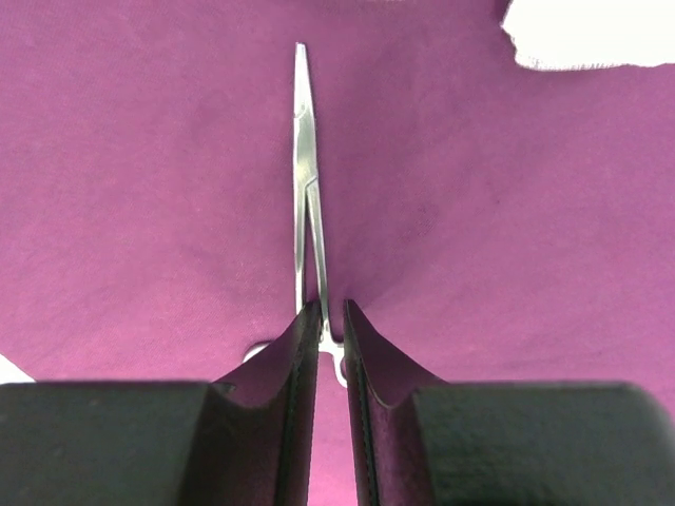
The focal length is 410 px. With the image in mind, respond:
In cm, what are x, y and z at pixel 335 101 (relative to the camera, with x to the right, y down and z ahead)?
(0.1, -4.1, 11.1)

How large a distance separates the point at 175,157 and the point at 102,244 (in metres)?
0.04

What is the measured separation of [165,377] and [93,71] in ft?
0.37

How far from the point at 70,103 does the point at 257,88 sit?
0.165 ft

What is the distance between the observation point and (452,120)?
0.12 m

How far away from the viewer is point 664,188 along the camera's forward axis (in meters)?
0.13

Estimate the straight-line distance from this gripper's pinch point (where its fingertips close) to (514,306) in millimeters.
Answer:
69

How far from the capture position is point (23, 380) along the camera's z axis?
156 millimetres

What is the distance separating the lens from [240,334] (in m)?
0.15

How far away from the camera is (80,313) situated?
14.2 cm

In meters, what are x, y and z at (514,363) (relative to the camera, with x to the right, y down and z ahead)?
(0.075, 0.046, 0.168)

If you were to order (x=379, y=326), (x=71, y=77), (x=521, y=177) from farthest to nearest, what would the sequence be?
(x=379, y=326)
(x=521, y=177)
(x=71, y=77)

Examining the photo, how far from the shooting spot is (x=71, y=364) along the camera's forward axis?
0.505ft

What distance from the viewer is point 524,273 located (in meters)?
0.14

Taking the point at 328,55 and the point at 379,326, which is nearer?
the point at 328,55

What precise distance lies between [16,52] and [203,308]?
8.9cm

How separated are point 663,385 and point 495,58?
169 millimetres

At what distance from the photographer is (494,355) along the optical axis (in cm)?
16.5

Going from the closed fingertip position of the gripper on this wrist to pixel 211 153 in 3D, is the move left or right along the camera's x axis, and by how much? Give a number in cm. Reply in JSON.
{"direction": "left", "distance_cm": 3.4}

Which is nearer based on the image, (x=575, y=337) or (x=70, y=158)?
(x=70, y=158)

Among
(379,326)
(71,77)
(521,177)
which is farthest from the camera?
(379,326)

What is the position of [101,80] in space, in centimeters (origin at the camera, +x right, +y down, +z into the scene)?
(-6.0, -4.4, 10.5)

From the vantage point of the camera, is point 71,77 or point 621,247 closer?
point 71,77

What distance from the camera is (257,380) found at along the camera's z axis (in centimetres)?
7.7

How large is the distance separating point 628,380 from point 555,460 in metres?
0.19

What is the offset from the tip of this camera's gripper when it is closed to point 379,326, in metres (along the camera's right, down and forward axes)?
(0.018, 0.008, 0.004)

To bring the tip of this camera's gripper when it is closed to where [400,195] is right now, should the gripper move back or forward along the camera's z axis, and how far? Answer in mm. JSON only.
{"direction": "back", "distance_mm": 22}
